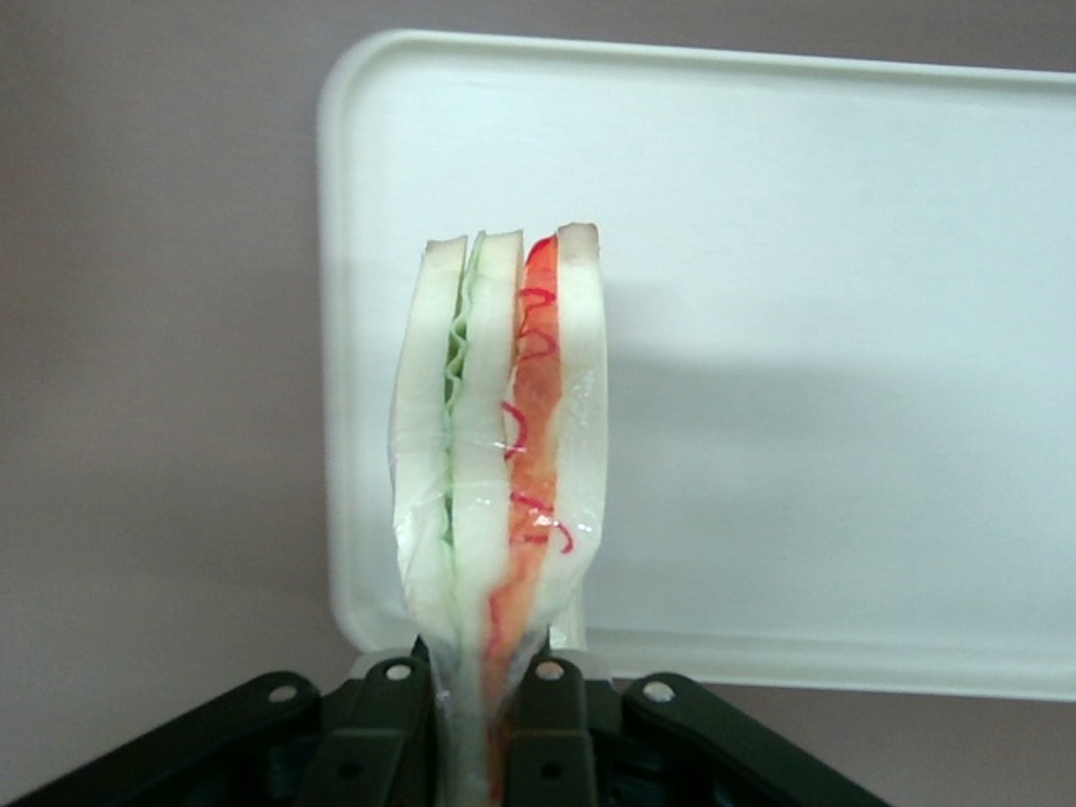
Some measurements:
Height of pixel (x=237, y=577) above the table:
0.0 inches
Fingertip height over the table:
5.1 inches
